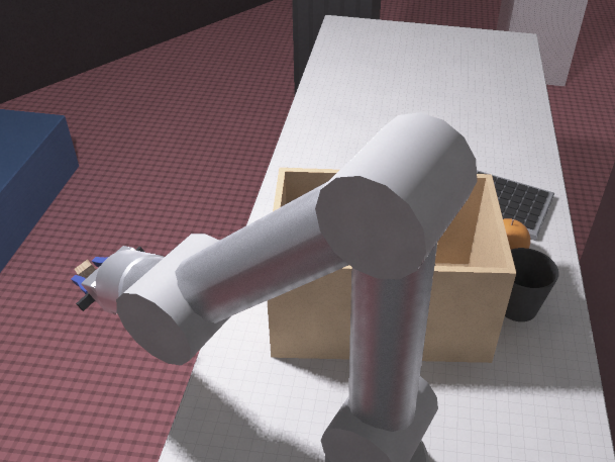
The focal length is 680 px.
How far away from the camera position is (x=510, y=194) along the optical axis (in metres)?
1.16

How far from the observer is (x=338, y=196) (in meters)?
0.49

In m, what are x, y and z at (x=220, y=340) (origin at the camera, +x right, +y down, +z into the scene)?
(-0.119, 0.150, 0.944)

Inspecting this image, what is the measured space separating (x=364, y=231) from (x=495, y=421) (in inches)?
18.16

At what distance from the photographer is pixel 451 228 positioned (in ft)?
3.29

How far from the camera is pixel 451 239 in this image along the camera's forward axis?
101.6cm

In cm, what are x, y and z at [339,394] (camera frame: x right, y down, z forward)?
(4.2, 21.1, 87.2)

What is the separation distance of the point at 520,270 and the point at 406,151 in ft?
1.84

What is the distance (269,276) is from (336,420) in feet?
0.66

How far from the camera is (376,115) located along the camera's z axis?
138.6cm

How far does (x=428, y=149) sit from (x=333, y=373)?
477 millimetres

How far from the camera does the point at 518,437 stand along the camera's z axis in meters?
0.82

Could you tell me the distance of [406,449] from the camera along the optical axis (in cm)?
67.4

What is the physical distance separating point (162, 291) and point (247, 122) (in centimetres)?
227.3

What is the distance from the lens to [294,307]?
2.799 ft

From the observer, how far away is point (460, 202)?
0.51 m

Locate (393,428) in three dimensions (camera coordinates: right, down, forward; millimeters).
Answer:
(85, 195, 666)
